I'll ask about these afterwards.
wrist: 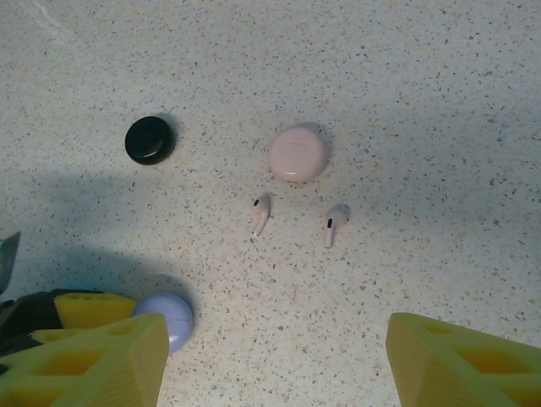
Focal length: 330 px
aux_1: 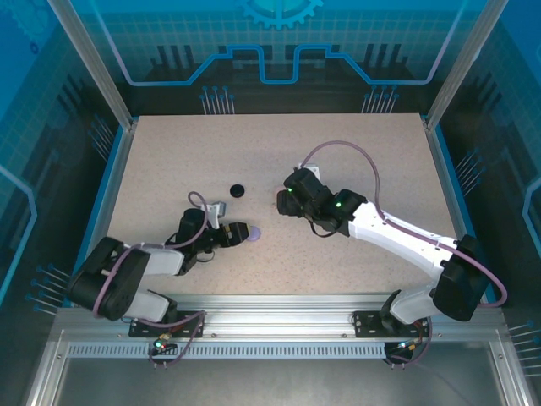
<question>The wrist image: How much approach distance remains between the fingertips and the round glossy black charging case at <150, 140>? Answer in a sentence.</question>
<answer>Along where the gripper points, the separation between its tips and the round glossy black charging case at <150, 140> is 24.1 centimetres.</answer>
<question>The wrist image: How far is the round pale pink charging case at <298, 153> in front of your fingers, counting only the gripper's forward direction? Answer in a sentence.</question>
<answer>In the gripper's forward direction, the gap from the tips to the round pale pink charging case at <298, 153> measures 19.8 centimetres.</answer>
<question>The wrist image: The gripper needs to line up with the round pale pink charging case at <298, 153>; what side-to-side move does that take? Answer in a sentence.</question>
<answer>Measured left/right from the fingertips, the round pale pink charging case at <298, 153> sits 1.9 centimetres to the right.</answer>
